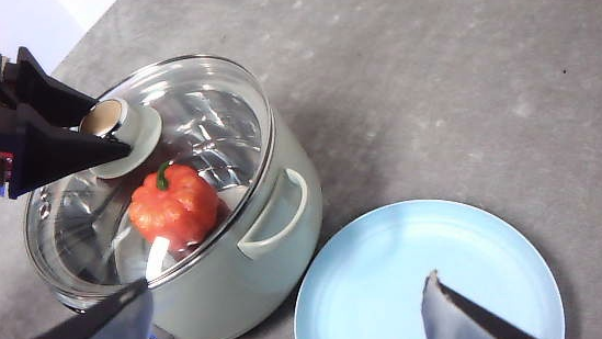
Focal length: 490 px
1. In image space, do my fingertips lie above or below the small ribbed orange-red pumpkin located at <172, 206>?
Below
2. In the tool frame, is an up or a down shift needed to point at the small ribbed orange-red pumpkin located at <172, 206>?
Down
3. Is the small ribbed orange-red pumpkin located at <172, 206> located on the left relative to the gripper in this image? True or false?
True
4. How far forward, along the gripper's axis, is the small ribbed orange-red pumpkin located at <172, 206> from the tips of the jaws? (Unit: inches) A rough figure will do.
11 inches
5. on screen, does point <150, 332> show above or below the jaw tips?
Below
